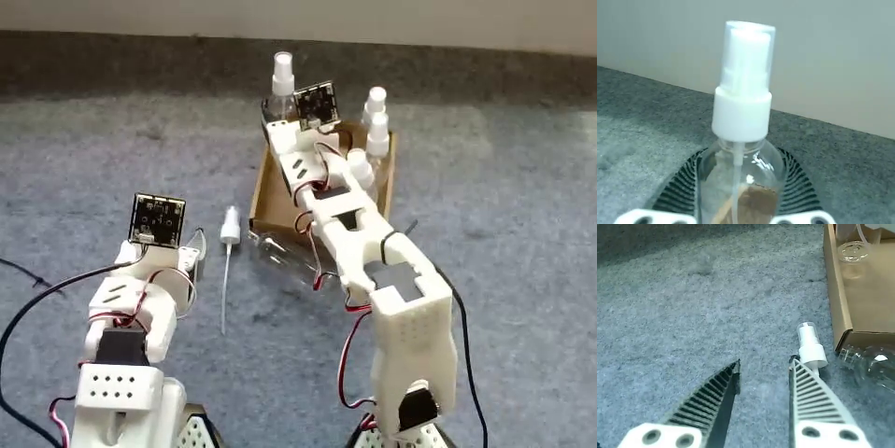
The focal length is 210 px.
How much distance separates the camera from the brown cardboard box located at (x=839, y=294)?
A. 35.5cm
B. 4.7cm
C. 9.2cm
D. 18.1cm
D
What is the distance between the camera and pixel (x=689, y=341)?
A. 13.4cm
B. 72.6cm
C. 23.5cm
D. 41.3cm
C
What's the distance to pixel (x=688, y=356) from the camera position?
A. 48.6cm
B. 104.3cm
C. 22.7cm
C
